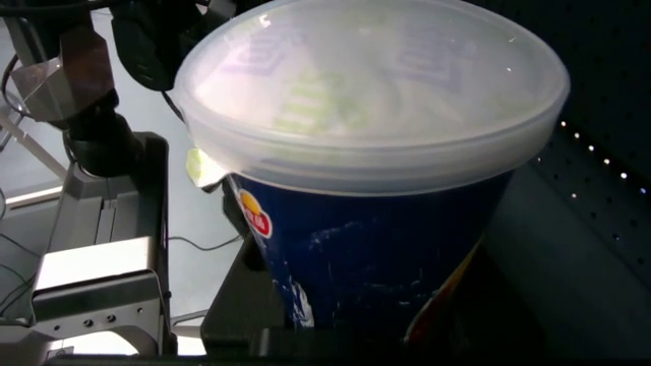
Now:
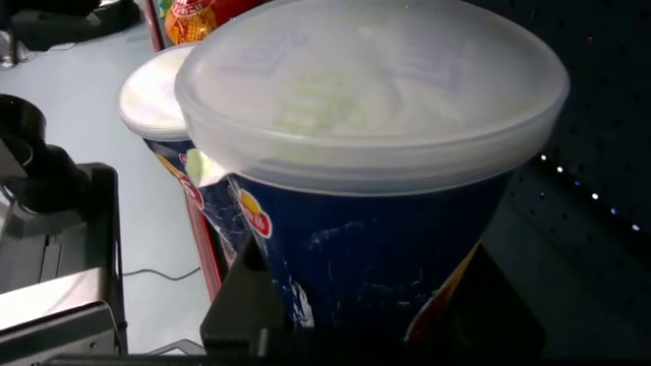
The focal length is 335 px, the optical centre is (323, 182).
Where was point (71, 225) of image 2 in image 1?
[125, 192]
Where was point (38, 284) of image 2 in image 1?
[93, 245]
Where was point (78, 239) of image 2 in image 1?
[131, 206]
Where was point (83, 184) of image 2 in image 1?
[138, 153]
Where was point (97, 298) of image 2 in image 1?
[146, 266]
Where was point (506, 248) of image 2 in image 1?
[579, 269]
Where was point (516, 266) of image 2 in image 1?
[590, 291]
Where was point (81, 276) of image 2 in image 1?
[133, 242]
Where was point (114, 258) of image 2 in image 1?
[162, 228]
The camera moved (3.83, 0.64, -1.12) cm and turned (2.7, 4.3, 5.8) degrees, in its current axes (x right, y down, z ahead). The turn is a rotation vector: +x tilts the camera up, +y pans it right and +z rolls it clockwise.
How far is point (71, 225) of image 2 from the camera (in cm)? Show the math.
In image 1: (125, 192)
Lens distortion: small
With the camera's turn undone = (125, 192) rotated by (-2.7, -4.3, -5.8) degrees = (92, 231)
Disparity in x = 92 - 71 = 21 px
Pixels from centre = 92 - 323 = -231 px
Depth = (focal length × move right - pixels from centre × move ahead) / disparity = (335 × 3.83 - (-231) × (-1.12)) / 21 = (1283.05 - 258.72) / 21 = 1024.33 / 21 = 48.8 cm
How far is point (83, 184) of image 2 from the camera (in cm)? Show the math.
In image 1: (138, 153)
Lens distortion: small
With the camera's turn undone = (138, 153) rotated by (-2.7, -4.3, -5.8) degrees = (103, 189)
Disparity in x = 103 - 83 = 20 px
Pixels from centre = 103 - 323 = -220 px
Depth = (focal length × move right - pixels from centre × move ahead) / disparity = (335 × 3.83 - (-220) × (-1.12)) / 20 = (1283.05 - 246.4) / 20 = 1036.65 / 20 = 51.8 cm
